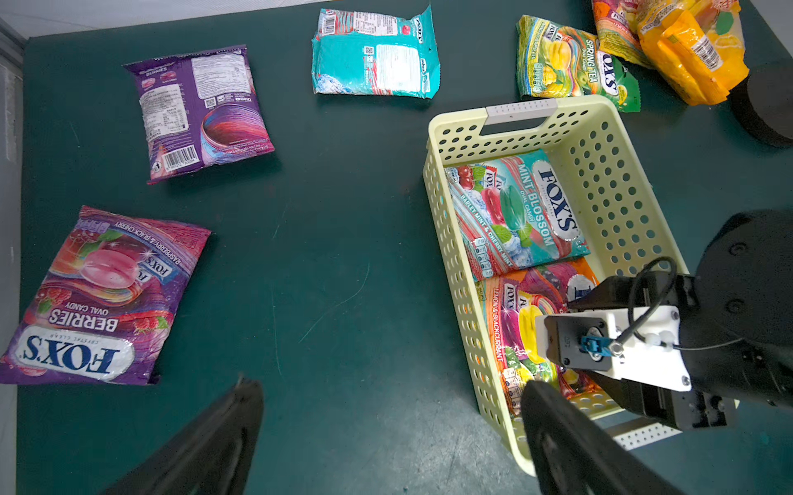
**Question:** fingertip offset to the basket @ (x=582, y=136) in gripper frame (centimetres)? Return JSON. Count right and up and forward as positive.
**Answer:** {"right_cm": 22.8, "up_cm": 4.2, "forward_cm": 28.6}

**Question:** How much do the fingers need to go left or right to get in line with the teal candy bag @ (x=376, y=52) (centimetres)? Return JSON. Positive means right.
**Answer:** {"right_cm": -2.1}

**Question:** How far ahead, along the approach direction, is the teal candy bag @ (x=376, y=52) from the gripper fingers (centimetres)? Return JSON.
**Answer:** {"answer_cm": 36.3}

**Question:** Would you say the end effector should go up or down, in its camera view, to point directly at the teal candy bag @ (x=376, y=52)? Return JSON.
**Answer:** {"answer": "up"}

